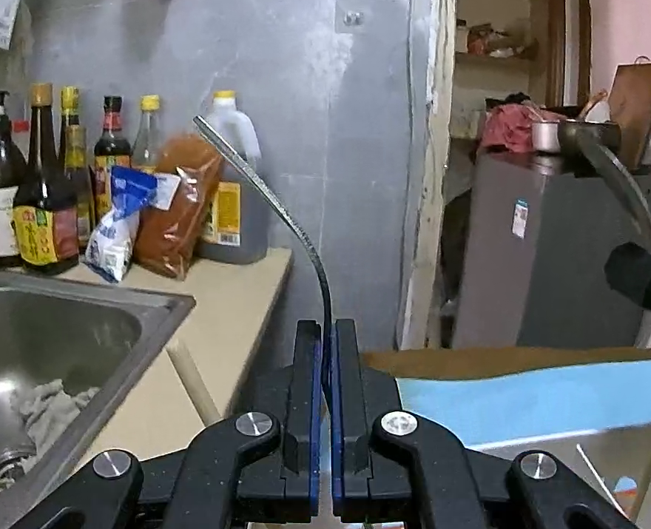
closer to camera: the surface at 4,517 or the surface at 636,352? It's the surface at 4,517.
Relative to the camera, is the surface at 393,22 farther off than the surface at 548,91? No
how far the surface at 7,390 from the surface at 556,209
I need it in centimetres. Roughly 122.5 centimetres.
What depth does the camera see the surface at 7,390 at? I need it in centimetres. It's 50.5 centimetres away.
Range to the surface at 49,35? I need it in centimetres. The depth is 64.8 centimetres.
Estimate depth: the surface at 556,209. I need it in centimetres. Looks like 106.5 centimetres.
